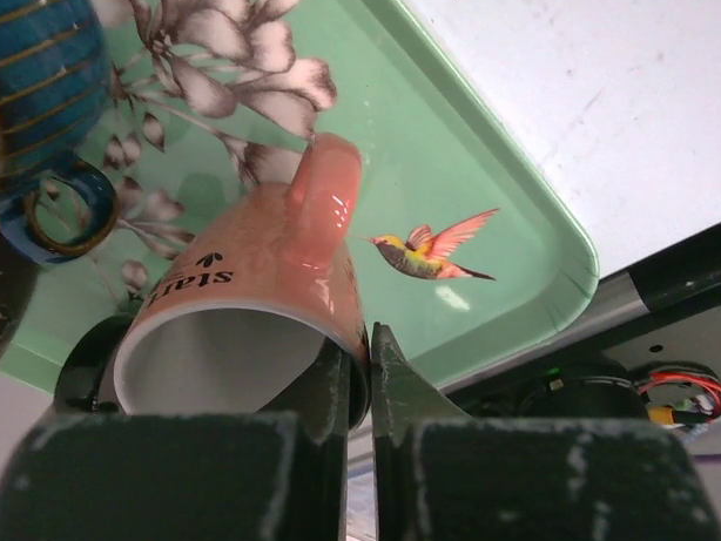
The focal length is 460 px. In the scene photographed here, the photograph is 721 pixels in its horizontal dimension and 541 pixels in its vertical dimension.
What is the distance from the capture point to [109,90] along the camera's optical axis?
0.163m

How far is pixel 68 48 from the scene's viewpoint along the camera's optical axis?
4.83 inches

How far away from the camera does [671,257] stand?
0.664 ft

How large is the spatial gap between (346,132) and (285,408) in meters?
0.114

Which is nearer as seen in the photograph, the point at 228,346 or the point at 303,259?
the point at 303,259

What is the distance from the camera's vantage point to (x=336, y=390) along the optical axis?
90mm

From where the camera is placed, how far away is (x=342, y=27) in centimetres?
14.3

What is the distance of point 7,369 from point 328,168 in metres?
0.283

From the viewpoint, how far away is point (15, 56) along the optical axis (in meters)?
0.107

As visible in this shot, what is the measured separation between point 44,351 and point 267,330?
202mm

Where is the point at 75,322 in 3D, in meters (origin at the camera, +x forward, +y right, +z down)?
(0.259, -0.160, 0.029)

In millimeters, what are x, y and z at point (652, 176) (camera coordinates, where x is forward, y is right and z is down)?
(170, 110, -36)

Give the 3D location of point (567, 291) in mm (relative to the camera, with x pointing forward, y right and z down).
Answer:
(198, 91, 9)

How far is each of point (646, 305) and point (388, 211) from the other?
0.136 meters

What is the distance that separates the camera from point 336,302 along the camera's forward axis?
4.72 inches

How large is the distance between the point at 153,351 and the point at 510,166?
13.6cm

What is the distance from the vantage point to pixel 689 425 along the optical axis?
268 millimetres

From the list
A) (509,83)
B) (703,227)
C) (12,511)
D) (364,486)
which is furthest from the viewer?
(703,227)

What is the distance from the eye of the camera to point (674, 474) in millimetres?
31

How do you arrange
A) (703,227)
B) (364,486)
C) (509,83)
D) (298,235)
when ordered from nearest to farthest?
(364,486) < (298,235) < (509,83) < (703,227)

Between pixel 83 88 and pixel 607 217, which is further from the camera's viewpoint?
pixel 607 217

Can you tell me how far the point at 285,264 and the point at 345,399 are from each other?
4.5 centimetres

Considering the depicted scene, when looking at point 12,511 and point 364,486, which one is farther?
point 364,486
